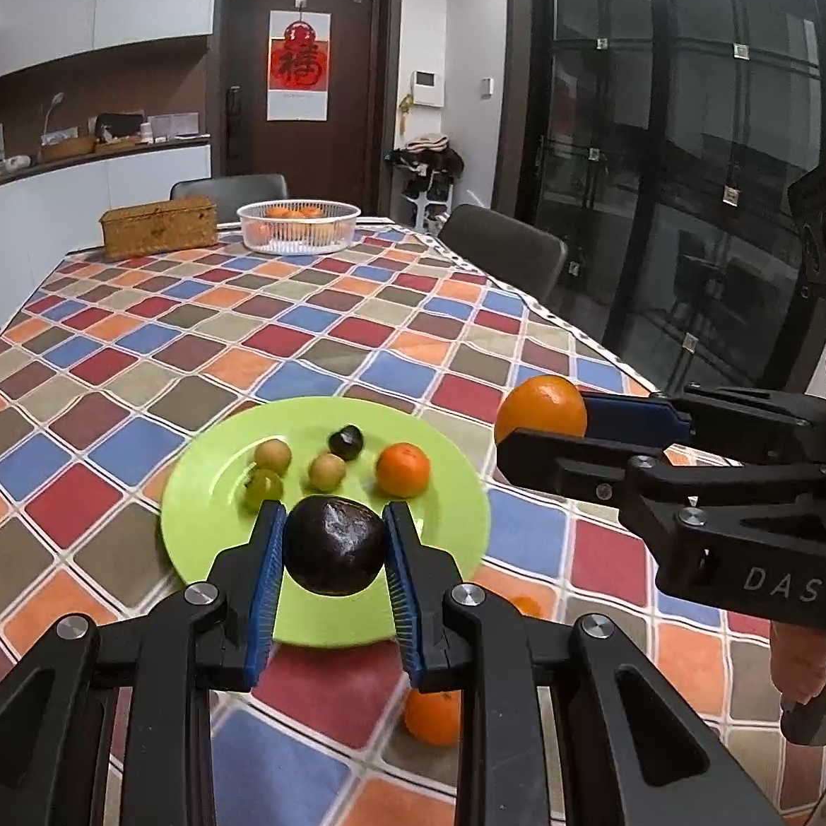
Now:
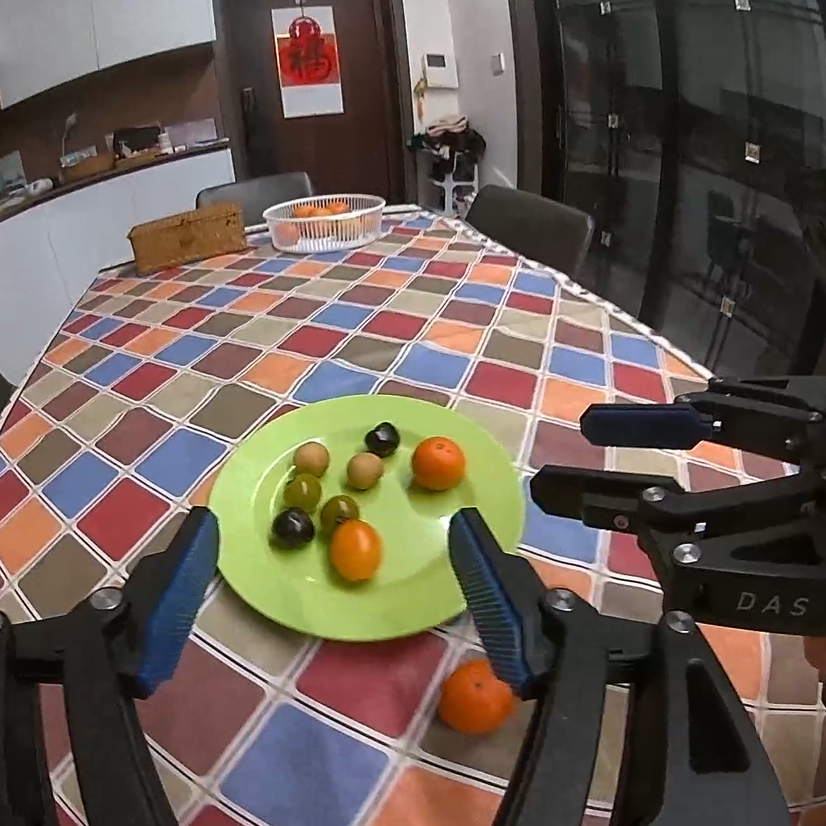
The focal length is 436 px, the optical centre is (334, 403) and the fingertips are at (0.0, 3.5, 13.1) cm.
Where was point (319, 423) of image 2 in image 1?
[280, 421]
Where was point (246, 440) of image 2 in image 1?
[205, 433]
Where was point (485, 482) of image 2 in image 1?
[450, 492]
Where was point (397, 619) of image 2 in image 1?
[358, 625]
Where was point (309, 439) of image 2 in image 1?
[271, 436]
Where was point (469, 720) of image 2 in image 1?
[436, 731]
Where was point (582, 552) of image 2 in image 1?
[547, 566]
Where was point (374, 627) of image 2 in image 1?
[333, 633]
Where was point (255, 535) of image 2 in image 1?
[211, 529]
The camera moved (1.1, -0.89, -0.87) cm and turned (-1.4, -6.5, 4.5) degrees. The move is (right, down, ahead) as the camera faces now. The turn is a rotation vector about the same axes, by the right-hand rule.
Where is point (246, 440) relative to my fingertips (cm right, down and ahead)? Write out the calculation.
Match in image 1: (205, 433)
Lens distortion: too large to triangulate
Depth ≈ 34.9 cm
Right of the camera ≈ -7.2 cm
Down from the camera ≈ 3.0 cm
Offset = (right, down, depth) - fingertips = (-7.2, 3.0, 34.9) - (0.0, 3.5, 13.1) = (-7.2, -0.5, 21.8) cm
Is that point where the fingertips would close? no
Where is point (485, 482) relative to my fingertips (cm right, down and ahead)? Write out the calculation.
Match in image 1: (450, 492)
Lens distortion: too large to triangulate
Depth ≈ 29.6 cm
Right of the camera ≈ 10.8 cm
Down from the camera ≈ 5.7 cm
Offset = (right, down, depth) - fingertips = (10.8, 5.7, 29.6) - (0.0, 3.5, 13.1) = (10.8, 2.2, 16.5) cm
Is that point where the fingertips would close? no
